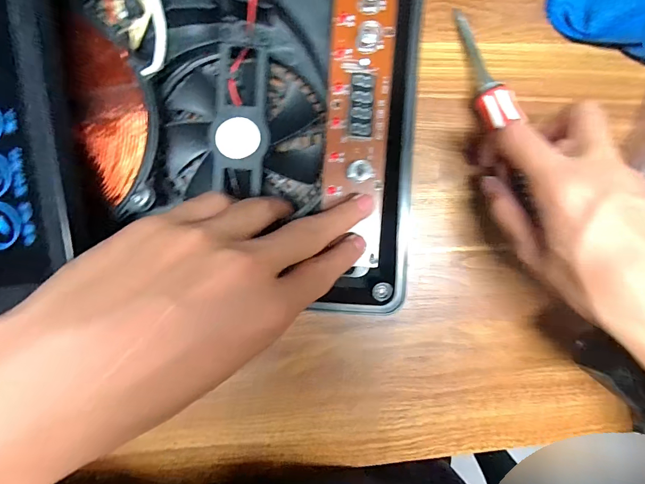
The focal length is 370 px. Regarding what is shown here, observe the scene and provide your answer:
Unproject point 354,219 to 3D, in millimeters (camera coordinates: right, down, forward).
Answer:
(19, -13, 219)

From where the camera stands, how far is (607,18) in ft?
0.884

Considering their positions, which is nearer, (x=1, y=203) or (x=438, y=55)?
(x=1, y=203)

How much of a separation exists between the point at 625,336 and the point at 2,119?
33.3 cm

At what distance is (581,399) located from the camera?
315mm

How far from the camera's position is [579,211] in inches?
7.45

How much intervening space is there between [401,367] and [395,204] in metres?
0.144

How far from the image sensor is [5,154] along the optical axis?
0.195m

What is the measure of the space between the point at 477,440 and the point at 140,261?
1.008ft

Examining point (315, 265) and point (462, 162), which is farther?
point (462, 162)

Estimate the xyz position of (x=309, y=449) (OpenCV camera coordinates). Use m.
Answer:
(-0.009, 0.167, 0.310)

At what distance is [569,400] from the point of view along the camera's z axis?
0.316 m

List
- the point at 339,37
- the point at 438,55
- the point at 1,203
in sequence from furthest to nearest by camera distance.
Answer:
1. the point at 438,55
2. the point at 339,37
3. the point at 1,203

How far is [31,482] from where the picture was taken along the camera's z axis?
0.442 feet

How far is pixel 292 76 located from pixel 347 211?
4.97 inches

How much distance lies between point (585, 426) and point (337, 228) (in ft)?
0.997

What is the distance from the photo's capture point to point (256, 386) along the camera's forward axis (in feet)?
0.998

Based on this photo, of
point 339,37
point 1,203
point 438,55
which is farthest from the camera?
point 438,55

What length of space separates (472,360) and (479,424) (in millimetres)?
56

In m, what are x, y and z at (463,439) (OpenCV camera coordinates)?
(0.120, 0.167, 0.313)

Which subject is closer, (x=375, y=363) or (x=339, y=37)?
(x=339, y=37)

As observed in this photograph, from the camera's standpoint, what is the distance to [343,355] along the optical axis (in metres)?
0.306

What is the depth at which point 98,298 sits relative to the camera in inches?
5.50
